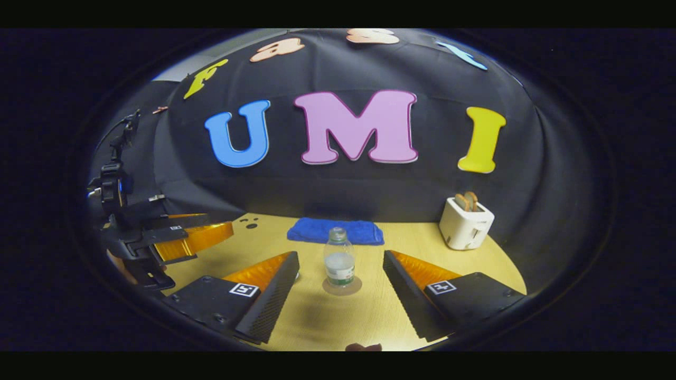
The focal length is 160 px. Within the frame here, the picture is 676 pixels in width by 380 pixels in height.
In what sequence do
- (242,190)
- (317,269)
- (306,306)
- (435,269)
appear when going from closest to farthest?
(435,269)
(306,306)
(317,269)
(242,190)

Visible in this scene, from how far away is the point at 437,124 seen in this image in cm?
37.8

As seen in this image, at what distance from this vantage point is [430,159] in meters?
0.460

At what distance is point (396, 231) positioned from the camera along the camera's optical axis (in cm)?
59.0

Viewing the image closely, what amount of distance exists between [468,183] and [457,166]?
10.8 centimetres

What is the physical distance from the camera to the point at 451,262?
1.280ft

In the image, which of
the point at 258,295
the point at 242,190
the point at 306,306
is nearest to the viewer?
the point at 258,295

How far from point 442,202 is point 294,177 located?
0.597 metres

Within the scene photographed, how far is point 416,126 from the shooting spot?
398 mm

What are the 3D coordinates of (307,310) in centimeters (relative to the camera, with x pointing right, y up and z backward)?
(-7.3, -29.2, -28.6)

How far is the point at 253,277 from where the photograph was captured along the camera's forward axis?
0.088m

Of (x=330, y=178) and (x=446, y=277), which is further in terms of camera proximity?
(x=330, y=178)

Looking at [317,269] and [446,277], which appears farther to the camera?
[317,269]

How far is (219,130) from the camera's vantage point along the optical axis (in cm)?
42.7

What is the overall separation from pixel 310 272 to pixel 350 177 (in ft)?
1.225

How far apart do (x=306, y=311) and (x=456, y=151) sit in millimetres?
726

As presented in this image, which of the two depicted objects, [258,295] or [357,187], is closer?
[258,295]

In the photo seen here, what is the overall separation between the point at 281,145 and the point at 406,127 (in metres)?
0.417

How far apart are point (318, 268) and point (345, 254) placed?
0.202 m

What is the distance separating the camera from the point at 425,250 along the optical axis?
47.5cm

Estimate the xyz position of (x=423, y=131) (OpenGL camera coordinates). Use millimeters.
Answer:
(272, 260, -403)

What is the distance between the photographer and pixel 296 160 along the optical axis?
0.522 meters

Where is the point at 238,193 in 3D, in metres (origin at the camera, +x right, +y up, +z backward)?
(-0.447, 0.045, -0.609)
